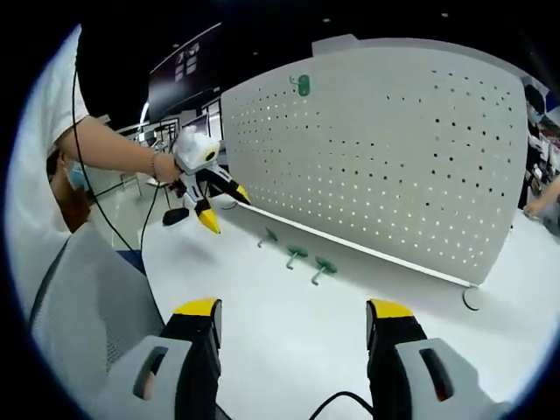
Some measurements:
**Question:** Which of the point at [176, 246] and the point at [206, 342] is the camera farther from?
**Answer:** point at [176, 246]

**Question:** How far back is the point at [305, 177] relative to the white table seen at [290, 332], as seen by the camera (centimeters)? Leave out the unit.
**Answer:** 17.0

**Question:** What's the range from the camera to the pegboard seen at [394, 149] (centimeters)? Leave out the unit.
**Answer:** 23.7

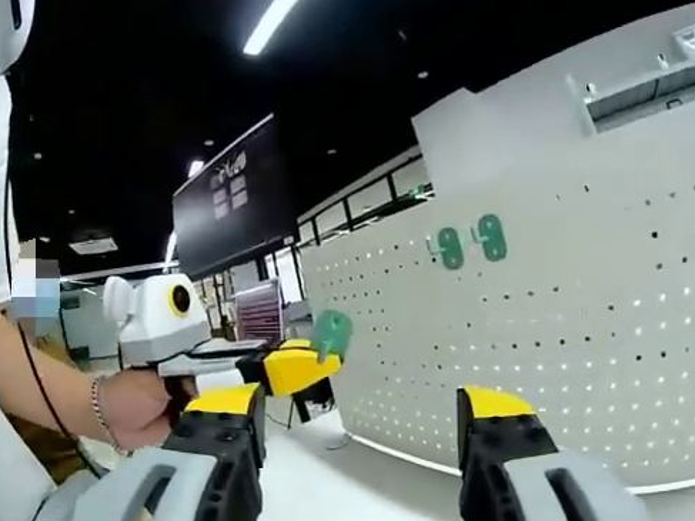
**Question:** Which of the point at [423, 112] and the point at [344, 49] is the camera farther from?
**Answer:** point at [423, 112]

**Question:** What's the range from the camera to the point at [473, 193] (centimeters)? Leave out the unit.
**Answer:** 27.6

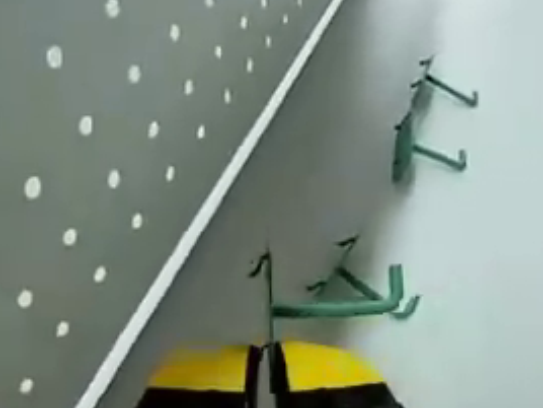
**Question:** Which of the point at [402, 313] and the point at [266, 61] is the camera farther from?
**Answer:** point at [266, 61]

**Question:** What's the range from the camera to the point at [96, 74] (centimeters)? Leave out the unit.
**Answer:** 11.6

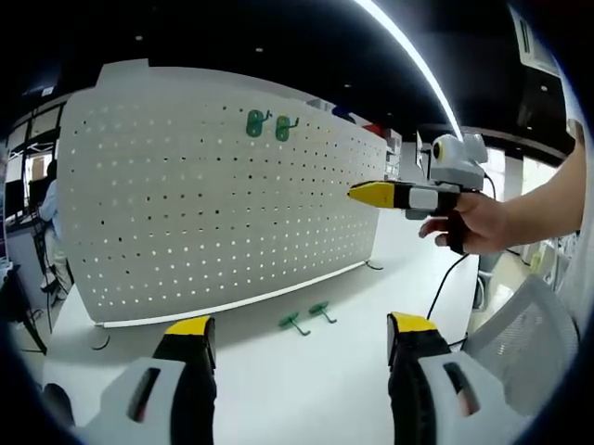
**Question:** Which of the white perforated mounting board seen at [213, 185] and the white table seen at [278, 371] is the camera farther from?
**Answer:** white perforated mounting board

**Question:** What's the range from the camera to the point at [284, 269] (centimeters)? Leave out the unit.
**Answer:** 38.0

